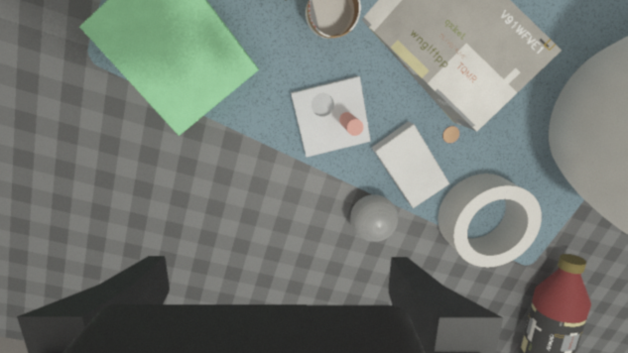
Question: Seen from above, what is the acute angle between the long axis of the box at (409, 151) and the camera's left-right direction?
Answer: 54 degrees

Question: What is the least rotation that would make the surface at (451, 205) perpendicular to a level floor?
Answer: 0 degrees

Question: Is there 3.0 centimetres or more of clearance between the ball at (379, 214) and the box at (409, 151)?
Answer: No

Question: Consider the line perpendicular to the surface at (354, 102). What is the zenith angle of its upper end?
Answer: 0 degrees

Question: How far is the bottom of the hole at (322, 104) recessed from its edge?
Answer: 0.9 centimetres

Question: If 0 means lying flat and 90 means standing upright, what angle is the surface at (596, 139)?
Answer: 82 degrees

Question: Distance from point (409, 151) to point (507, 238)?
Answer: 18.1 centimetres

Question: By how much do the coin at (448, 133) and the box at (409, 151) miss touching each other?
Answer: 2.4 centimetres

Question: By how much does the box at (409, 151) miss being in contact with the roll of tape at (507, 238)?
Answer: 1.9 centimetres

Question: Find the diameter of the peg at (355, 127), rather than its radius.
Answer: 1.7 centimetres

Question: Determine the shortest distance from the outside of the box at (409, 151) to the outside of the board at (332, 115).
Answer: 1.1 centimetres

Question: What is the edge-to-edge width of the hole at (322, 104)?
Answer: 2.5 centimetres

